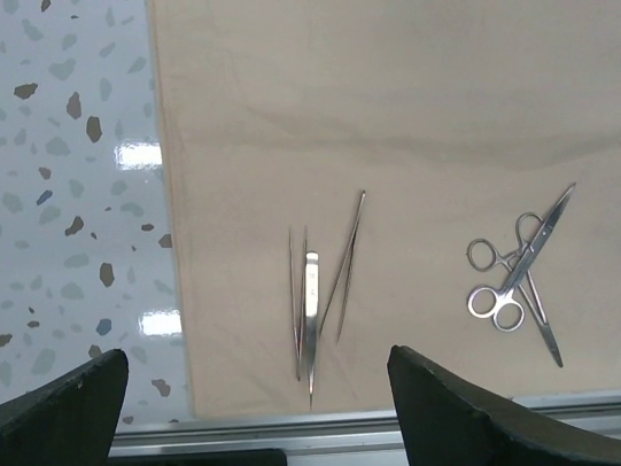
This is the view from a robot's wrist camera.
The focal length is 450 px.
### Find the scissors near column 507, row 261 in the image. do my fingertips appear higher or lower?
The fingertips are lower in the image.

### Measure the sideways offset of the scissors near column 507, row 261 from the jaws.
About 202 mm to the right.

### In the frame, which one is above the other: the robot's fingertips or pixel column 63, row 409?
In the frame, the robot's fingertips are above pixel column 63, row 409.

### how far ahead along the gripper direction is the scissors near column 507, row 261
It's 185 mm.

